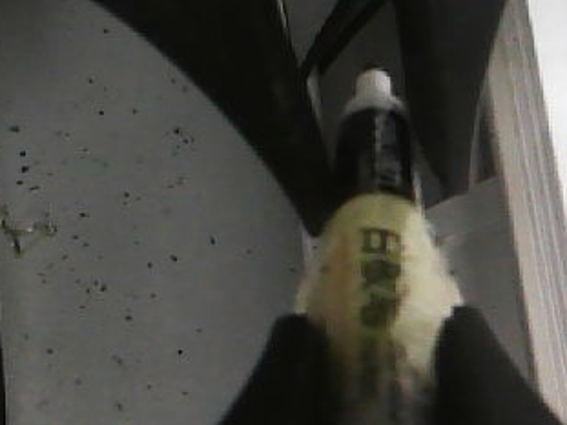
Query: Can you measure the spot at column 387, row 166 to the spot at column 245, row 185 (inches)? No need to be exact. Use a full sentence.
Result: The distance of the spot at column 387, row 166 from the spot at column 245, row 185 is about 38 inches.
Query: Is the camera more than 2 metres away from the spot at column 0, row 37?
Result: No
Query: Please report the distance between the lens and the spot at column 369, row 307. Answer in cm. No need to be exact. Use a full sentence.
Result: The z-distance from the camera to the spot at column 369, row 307 is 11 centimetres.
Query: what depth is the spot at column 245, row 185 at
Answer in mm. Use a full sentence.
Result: Measured from the camera, the spot at column 245, row 185 is 1105 millimetres away.
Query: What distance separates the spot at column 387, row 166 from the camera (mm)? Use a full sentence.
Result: Along the camera's viewing axis, the spot at column 387, row 166 is 141 millimetres out.
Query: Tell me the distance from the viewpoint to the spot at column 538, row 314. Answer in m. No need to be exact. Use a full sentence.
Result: The spot at column 538, row 314 has a depth from the camera of 0.28 metres.
